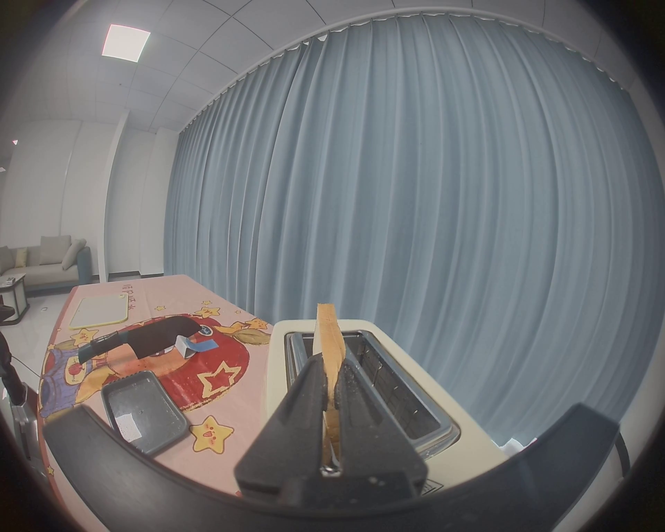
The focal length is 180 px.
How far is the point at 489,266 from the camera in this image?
1.975ft

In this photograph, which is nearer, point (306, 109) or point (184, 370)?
point (184, 370)

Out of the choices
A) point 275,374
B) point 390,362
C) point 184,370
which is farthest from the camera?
point 184,370

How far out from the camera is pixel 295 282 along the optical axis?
110.9 cm

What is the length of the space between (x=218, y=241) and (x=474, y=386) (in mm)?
2120

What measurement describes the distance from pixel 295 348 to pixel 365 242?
755 millimetres

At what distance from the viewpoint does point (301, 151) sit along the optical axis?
38.76 inches

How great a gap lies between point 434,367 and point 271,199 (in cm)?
133.4

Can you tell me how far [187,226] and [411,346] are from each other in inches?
105.59

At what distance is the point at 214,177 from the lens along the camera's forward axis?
152.1cm

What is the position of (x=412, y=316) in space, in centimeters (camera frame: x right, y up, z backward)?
(36.1, -22.7, -75.3)

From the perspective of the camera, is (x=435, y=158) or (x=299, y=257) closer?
(x=435, y=158)

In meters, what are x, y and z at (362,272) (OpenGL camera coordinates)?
(0.146, -0.031, -0.875)

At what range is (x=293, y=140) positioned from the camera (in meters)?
1.04

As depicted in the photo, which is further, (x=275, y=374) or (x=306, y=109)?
(x=306, y=109)

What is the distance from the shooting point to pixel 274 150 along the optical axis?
1.05 metres

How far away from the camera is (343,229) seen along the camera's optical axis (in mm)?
901

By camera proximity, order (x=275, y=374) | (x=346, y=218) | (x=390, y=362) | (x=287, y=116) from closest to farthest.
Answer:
(x=275, y=374), (x=390, y=362), (x=346, y=218), (x=287, y=116)

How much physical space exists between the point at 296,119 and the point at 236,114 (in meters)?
0.98

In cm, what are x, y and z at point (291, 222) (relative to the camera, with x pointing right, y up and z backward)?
(-24.3, 26.0, -105.5)

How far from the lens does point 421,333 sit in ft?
2.42

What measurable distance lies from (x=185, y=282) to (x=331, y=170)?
0.93 meters

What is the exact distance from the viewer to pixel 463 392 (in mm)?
661
